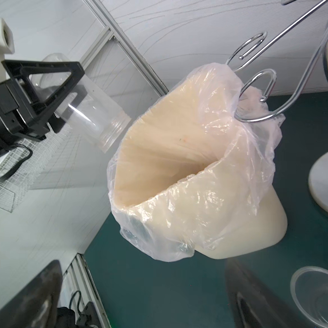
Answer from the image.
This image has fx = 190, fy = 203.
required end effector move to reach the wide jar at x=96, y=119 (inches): left: 3 / up: 1 / forward: 8
